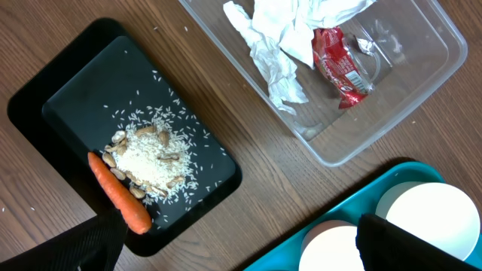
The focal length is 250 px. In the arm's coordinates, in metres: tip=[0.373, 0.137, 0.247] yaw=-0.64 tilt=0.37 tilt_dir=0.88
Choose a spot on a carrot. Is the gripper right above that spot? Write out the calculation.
Carrot: pixel (119, 192)
Spot straight below the gripper: (237, 144)
Offset right in the picture ~ -0.160 m
Offset up in the picture ~ -0.065 m
Picture right, in the arm's axes = (cos(yaw), sin(yaw)) = (cos(-0.64), sin(-0.64)) = (0.802, -0.597)
Picture up, in the arm's axes = (-sin(yaw), cos(yaw)) = (0.597, 0.802)
Move = offset right * picture right + offset up * picture up = -0.160 * (0.802, -0.597) + (-0.065) * (0.597, 0.802) = (-0.167, 0.043) m
Target = tip + move = (0.373, 0.137) + (-0.167, 0.043) = (0.206, 0.180) m
Distance to move = sqrt((-0.167)**2 + 0.043**2) = 0.172 m
Lined up (within 0.02 m)? 0.172 >= 0.02, so no
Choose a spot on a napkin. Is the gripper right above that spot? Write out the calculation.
Napkin: pixel (279, 45)
Spot straight below the gripper: (237, 144)
Offset right in the picture ~ 0.048 m
Offset up in the picture ~ 0.125 m
Picture right, in the arm's axes = (cos(yaw), sin(yaw)) = (cos(-0.64), sin(-0.64)) = (0.802, -0.597)
Picture up, in the arm's axes = (-sin(yaw), cos(yaw)) = (0.597, 0.802)
Move = offset right * picture right + offset up * picture up = 0.048 * (0.802, -0.597) + 0.125 * (0.597, 0.802) = (0.113, 0.072) m
Target = tip + move = (0.373, 0.137) + (0.113, 0.072) = (0.486, 0.209) m
Distance to move = sqrt(0.113**2 + 0.072**2) = 0.134 m
Lined up (within 0.02 m)? 0.134 >= 0.02, so no
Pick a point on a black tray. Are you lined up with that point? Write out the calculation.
Black tray: pixel (83, 98)
Spot straight below the gripper: (237, 144)
Offset right in the picture ~ -0.214 m
Offset up in the picture ~ 0.061 m
Picture right, in the arm's axes = (cos(yaw), sin(yaw)) = (cos(-0.64), sin(-0.64)) = (0.802, -0.597)
Picture up, in the arm's axes = (-sin(yaw), cos(yaw)) = (0.597, 0.802)
Move = offset right * picture right + offset up * picture up = -0.214 * (0.802, -0.597) + 0.061 * (0.597, 0.802) = (-0.135, 0.177) m
Target = tip + move = (0.373, 0.137) + (-0.135, 0.177) = (0.238, 0.314) m
Distance to move = sqrt((-0.135)**2 + 0.177**2) = 0.223 m
Lined up (within 0.02 m)? 0.223 >= 0.02, so no
